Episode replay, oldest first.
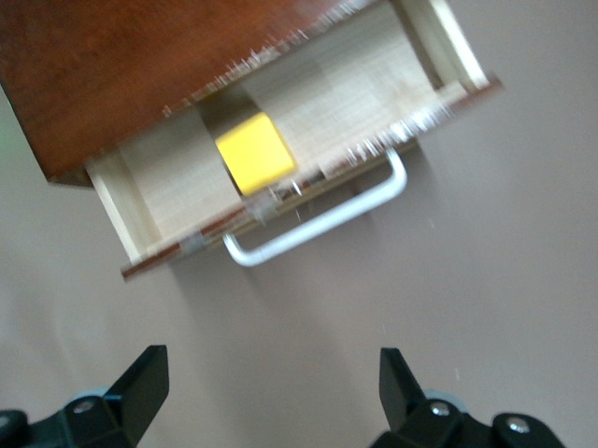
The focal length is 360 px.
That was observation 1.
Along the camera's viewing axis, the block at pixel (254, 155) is 29.4 cm out.
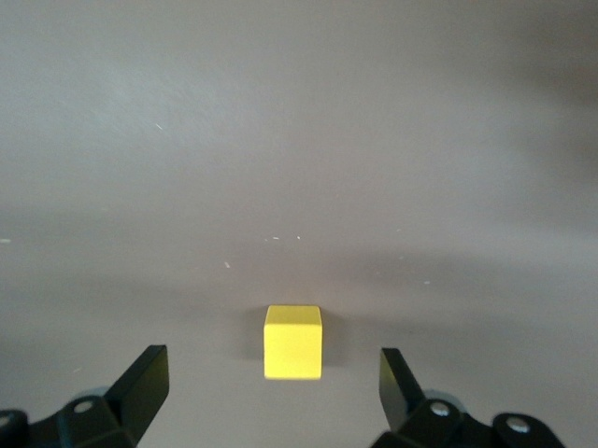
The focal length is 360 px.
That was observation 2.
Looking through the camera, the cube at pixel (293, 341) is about 31.5 cm away.
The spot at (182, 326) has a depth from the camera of 36.2 cm.
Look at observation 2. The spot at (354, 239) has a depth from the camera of 34.5 cm.
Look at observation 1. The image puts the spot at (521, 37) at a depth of 42.6 cm.
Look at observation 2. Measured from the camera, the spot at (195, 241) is 34.9 cm away.
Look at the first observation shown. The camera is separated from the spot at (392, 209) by 44.8 cm.
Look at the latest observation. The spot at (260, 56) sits 32.4 cm from the camera.
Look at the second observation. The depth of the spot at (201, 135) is 33.5 cm.
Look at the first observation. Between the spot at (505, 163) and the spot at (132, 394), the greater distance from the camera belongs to the spot at (505, 163).
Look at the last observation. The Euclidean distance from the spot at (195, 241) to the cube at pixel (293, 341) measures 13.2 cm.
